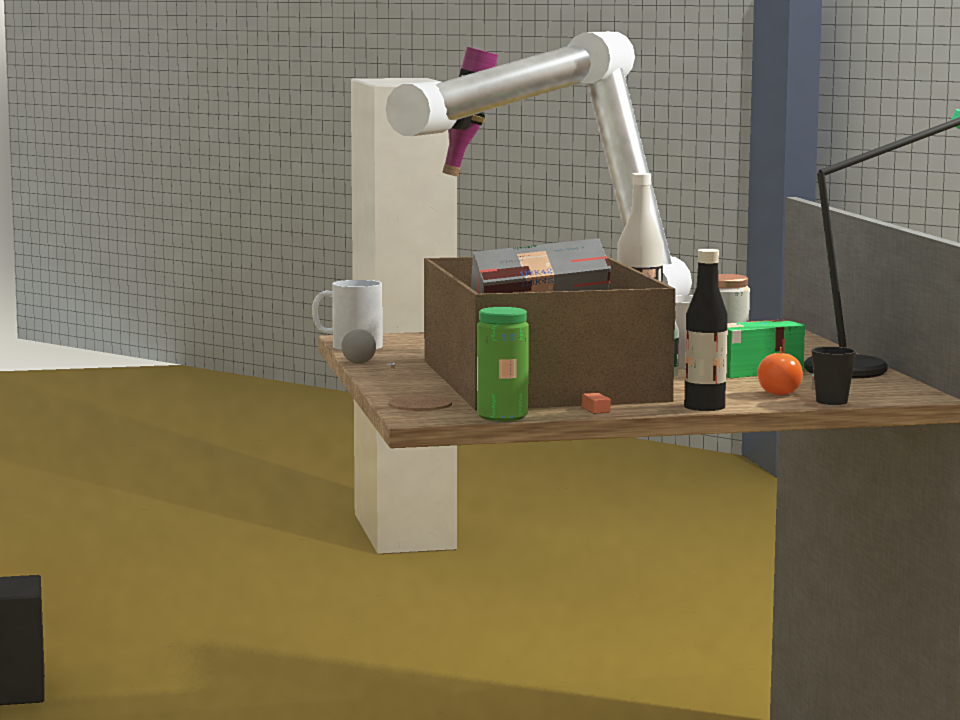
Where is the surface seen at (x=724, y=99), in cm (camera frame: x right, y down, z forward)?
(72.6, -77.3, 589.8)

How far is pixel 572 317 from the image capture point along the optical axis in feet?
9.480

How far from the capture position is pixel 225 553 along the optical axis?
4975mm

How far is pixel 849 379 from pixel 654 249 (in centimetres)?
48.6

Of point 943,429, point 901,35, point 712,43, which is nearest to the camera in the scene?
point 943,429

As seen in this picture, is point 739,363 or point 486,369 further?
point 739,363

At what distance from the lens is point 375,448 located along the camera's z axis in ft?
16.191

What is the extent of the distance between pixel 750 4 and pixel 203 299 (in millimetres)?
2515

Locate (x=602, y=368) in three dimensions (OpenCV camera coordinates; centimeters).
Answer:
(18.0, 1.2, 291.3)

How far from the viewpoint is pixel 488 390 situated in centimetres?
280.2

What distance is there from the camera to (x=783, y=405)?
9.591 ft

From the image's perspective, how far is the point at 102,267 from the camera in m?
7.652

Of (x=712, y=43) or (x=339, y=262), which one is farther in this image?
(x=339, y=262)

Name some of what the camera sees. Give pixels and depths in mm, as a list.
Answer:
- cup (832, 374): 2913 mm
- bottle (706, 339): 2863 mm

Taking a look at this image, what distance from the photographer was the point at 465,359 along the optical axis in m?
2.939

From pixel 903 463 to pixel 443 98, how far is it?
0.964m

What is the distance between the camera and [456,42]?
6467mm

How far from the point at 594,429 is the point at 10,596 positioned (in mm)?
1551
